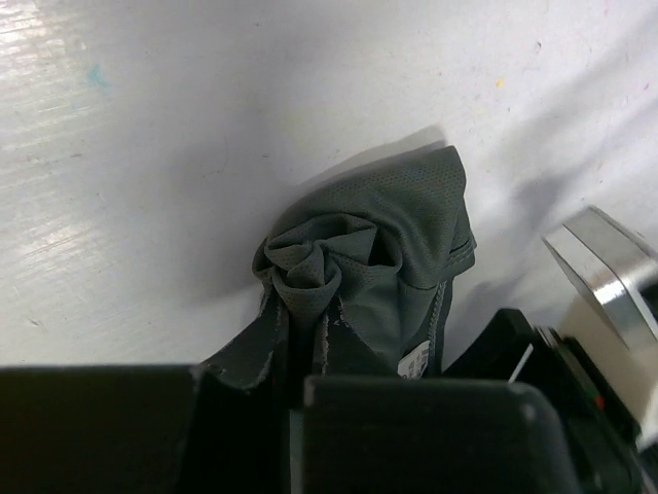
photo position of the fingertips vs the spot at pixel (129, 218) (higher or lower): lower
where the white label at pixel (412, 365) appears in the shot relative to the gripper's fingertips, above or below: below
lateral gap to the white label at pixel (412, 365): 5cm right
